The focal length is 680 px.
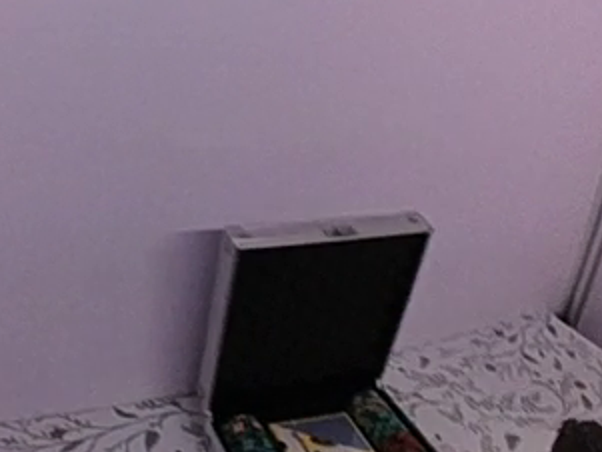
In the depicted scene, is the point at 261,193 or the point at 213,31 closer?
the point at 213,31

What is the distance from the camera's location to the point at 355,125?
0.672 metres

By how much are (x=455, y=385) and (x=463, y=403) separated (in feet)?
0.117

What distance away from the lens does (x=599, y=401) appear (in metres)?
0.814

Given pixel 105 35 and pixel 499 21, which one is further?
pixel 499 21

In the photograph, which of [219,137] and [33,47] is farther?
[219,137]

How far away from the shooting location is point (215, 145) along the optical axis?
1.979 feet

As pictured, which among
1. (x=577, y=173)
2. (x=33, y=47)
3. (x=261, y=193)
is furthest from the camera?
(x=577, y=173)

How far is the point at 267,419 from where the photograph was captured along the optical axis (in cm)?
67.0

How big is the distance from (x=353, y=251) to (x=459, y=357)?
0.344m

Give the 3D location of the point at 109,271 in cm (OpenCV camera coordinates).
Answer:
(-17.5, 4.4, 61.0)

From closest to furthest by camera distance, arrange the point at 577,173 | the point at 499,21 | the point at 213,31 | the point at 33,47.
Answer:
the point at 33,47 < the point at 213,31 < the point at 499,21 < the point at 577,173

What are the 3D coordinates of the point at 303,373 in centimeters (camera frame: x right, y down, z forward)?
(0.3, 14.9, 68.3)

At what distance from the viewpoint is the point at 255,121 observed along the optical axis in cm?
61.3

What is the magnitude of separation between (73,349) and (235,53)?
32.1 cm

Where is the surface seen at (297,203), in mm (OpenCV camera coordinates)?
(-4, -23, 679)

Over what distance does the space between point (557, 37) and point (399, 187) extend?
0.276 meters

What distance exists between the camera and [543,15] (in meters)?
0.739

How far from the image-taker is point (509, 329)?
95.7 cm

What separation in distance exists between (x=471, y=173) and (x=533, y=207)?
151 mm

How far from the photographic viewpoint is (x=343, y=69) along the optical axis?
0.633m

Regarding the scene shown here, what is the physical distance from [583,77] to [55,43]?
0.656m

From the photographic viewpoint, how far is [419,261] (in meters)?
0.664
